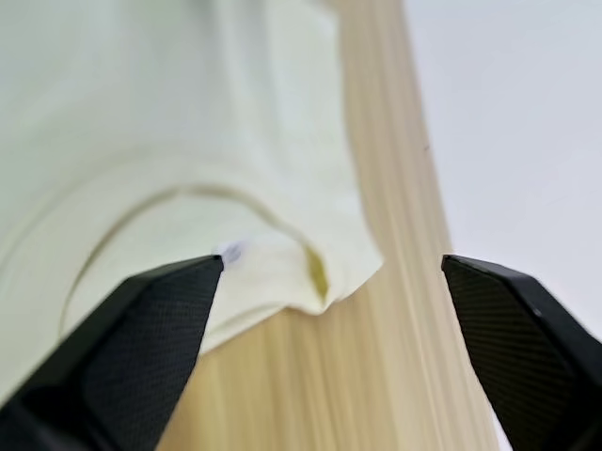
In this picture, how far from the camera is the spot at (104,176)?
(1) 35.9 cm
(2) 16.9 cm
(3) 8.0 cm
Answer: 2
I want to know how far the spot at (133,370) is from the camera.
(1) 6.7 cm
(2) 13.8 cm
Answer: 1
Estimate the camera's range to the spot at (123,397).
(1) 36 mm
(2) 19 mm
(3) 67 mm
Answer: 3
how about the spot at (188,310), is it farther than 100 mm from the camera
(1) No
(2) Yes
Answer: 1
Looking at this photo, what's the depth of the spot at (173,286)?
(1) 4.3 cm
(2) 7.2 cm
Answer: 2
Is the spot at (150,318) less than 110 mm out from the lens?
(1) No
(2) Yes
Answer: 2
